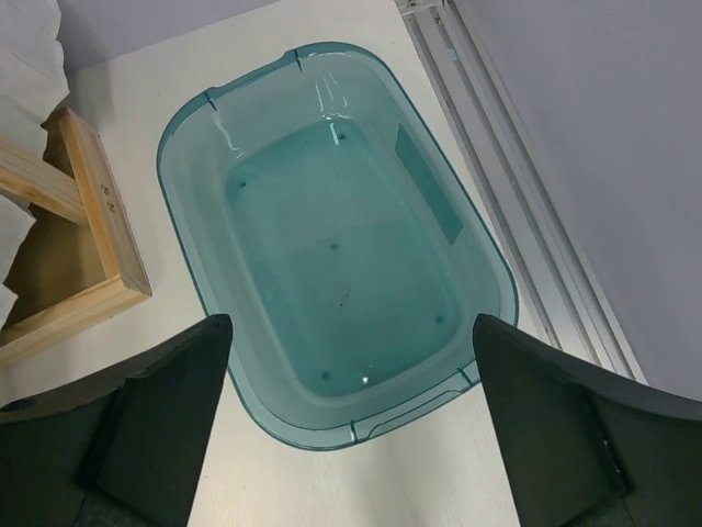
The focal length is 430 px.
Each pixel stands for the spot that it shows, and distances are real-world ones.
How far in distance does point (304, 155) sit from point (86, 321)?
11.71 inches

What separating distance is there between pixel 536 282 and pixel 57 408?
450 millimetres

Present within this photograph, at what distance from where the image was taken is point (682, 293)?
1.143 ft

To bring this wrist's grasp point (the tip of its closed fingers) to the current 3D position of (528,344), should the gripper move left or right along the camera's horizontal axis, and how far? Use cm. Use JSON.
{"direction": "right", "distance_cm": 4.6}

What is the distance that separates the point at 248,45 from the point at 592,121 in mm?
417

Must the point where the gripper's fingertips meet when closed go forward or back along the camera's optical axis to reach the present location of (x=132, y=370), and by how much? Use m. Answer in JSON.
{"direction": "back", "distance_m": 0.056}

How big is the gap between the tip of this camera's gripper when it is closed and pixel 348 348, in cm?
29.6

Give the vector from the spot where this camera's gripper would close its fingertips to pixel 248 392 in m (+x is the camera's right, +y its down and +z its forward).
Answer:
(-0.087, 0.084, 0.206)

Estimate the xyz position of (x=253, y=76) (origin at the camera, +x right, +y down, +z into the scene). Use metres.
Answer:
(-0.105, -0.198, 0.440)

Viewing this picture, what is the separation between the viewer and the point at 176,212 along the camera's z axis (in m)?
0.404

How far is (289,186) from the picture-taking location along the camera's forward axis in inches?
19.29

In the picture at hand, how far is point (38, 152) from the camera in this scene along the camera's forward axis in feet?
1.378

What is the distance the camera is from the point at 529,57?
0.455m

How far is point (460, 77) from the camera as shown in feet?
1.730

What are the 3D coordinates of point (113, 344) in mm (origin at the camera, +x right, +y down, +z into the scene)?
(-263, 82, 463)

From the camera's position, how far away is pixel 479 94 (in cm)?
51.8

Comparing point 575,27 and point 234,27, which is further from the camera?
point 234,27

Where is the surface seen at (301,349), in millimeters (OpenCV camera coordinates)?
(-56, 84, 442)

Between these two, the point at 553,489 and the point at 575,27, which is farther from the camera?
the point at 575,27

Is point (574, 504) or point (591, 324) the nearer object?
point (574, 504)

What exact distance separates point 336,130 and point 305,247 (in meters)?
0.145

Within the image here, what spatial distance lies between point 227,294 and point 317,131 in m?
0.219

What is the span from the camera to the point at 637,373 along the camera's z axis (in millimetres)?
421

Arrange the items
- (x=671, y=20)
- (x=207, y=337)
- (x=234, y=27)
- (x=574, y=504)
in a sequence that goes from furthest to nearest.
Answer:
(x=234, y=27) → (x=671, y=20) → (x=207, y=337) → (x=574, y=504)

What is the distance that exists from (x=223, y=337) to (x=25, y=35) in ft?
1.506

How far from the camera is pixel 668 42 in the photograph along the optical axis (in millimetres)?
286

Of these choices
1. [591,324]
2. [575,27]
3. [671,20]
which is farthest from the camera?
[591,324]
